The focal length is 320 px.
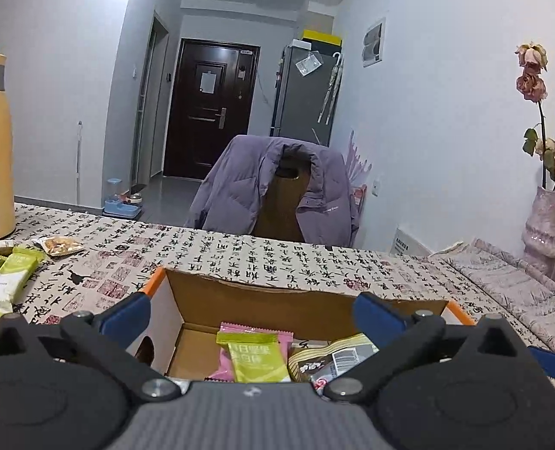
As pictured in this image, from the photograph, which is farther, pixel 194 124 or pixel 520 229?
pixel 194 124

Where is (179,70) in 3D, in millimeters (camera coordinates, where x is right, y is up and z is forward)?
(-1384, 2242, 4099)

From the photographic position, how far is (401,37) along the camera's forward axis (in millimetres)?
1609

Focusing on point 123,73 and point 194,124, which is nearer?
point 123,73

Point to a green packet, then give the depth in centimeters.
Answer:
(258,361), 23.7 centimeters

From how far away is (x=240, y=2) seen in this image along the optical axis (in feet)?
12.042

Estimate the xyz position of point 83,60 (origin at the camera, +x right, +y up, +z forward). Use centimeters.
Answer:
(-157.7, 136.2, 204.1)

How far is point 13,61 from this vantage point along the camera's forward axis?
1.878m

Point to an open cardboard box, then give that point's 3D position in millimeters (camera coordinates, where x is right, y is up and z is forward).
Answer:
(290,295), at (14, -70, 315)

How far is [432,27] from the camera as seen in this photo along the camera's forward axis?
1.265 metres

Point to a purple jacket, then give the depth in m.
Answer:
(241, 176), 1.133 m

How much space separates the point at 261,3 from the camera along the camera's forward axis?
362.7 centimetres

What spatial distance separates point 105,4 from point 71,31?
1.224ft

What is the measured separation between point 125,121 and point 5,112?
2.698 m

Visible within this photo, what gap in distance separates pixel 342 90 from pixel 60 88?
2512 millimetres

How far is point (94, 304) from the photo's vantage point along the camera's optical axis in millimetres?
319

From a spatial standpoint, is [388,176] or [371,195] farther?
[371,195]

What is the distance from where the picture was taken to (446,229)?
1.190 metres

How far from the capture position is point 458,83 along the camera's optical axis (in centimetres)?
111.8

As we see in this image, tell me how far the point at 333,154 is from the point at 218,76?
146.16 inches
